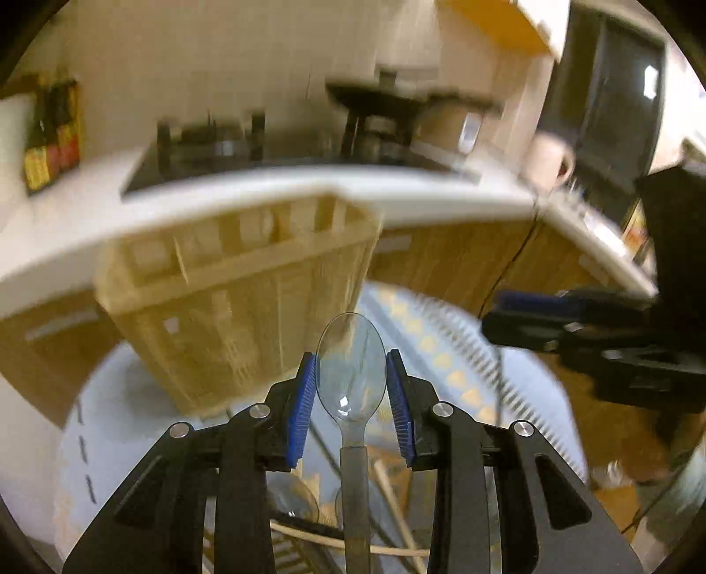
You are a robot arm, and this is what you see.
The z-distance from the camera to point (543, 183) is 79.8 cm.
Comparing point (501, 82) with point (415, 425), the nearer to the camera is point (415, 425).
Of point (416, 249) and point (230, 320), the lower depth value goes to point (230, 320).
